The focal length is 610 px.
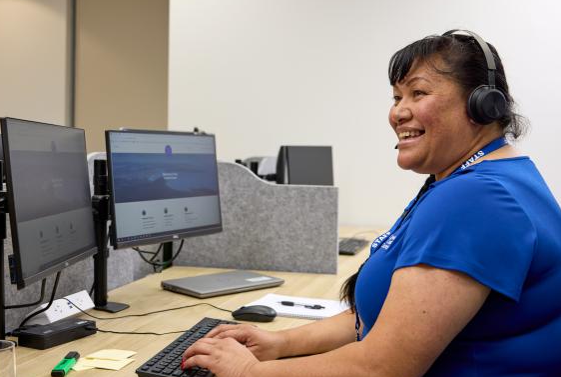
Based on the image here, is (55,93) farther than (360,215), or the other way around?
(55,93)

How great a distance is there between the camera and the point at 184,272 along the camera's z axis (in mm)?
1817

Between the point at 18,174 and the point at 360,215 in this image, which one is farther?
the point at 360,215

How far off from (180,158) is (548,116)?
1.90 metres

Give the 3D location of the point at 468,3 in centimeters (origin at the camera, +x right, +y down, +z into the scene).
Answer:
(88, -87, 287)

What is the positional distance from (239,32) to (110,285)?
1.85 m

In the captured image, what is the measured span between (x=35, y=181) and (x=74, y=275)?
436 mm

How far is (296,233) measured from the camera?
1.84 meters

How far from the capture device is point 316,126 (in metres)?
3.07

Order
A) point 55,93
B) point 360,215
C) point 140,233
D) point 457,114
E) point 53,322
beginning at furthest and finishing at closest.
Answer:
point 55,93 > point 360,215 > point 140,233 > point 53,322 > point 457,114

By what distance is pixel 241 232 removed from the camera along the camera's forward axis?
6.17ft

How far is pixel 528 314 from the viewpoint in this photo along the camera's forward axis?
2.70ft

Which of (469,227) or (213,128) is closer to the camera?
(469,227)

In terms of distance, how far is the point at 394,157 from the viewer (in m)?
2.99

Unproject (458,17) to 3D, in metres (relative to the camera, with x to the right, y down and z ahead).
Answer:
(0.84, -0.81, 2.89)

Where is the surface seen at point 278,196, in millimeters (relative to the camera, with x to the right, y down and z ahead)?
(-8, 24, 1850)

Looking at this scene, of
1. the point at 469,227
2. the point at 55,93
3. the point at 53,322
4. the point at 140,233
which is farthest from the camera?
the point at 55,93

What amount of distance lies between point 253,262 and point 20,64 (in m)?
3.07

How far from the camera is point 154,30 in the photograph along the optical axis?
4.03 m

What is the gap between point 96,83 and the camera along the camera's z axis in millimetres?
4120

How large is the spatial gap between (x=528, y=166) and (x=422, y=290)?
289mm

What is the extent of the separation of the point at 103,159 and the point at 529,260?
1.07 m

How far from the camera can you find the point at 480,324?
2.68ft
